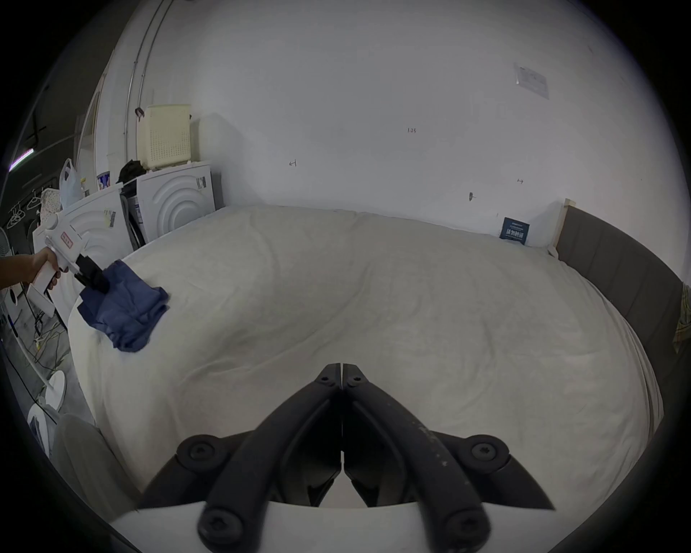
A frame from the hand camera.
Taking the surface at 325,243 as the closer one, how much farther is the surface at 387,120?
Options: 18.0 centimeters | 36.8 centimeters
18.0 centimeters
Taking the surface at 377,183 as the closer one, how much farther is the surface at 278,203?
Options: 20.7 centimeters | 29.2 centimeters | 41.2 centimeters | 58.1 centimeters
20.7 centimeters
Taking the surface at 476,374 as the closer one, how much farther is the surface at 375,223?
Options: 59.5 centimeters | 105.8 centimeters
59.5 centimeters
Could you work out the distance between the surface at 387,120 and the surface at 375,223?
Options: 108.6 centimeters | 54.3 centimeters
54.3 centimeters
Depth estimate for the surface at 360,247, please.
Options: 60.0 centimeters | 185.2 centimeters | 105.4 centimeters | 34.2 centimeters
60.0 centimeters
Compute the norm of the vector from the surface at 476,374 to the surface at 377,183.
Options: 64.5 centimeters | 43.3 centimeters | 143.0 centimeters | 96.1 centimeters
96.1 centimeters
